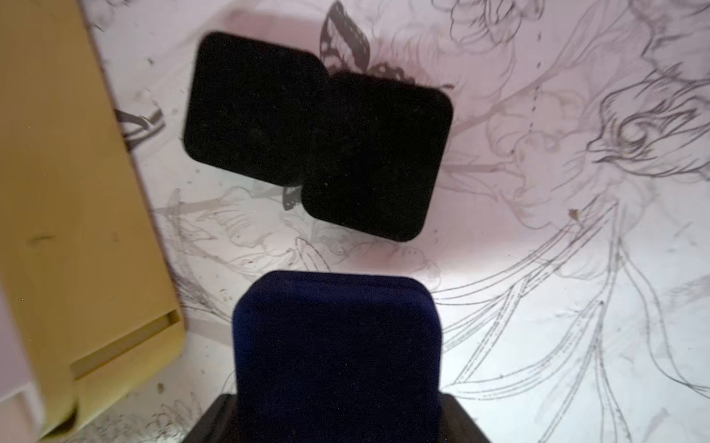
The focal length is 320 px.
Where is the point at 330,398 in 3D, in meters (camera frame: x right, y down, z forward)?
(-0.007, 0.044, 0.083)

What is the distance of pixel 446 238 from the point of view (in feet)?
0.50

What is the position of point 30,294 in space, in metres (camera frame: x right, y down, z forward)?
(-0.112, 0.024, 0.103)

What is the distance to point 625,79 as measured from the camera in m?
0.14

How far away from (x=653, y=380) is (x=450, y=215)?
109 millimetres

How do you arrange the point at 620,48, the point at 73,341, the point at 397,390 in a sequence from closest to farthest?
the point at 397,390 < the point at 73,341 < the point at 620,48

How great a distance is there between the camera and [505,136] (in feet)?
0.48

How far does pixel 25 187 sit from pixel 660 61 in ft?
0.81

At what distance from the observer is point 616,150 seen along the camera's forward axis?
0.460ft

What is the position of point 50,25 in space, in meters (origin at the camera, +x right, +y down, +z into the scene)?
(-0.142, -0.085, 0.143)

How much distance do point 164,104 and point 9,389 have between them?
0.13 metres

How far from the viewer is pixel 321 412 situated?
0.276 ft

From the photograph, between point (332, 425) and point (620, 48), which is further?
point (620, 48)

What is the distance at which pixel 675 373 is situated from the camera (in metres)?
0.14

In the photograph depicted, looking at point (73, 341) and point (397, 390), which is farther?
point (73, 341)

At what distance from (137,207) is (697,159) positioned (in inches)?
9.90

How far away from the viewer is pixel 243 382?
0.279 ft

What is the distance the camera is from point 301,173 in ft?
0.44

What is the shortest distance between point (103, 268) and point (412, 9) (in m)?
0.17

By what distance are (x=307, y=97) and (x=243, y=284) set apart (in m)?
0.10

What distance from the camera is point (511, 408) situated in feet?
0.50

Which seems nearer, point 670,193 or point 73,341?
point 73,341

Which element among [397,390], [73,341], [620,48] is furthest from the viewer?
[620,48]
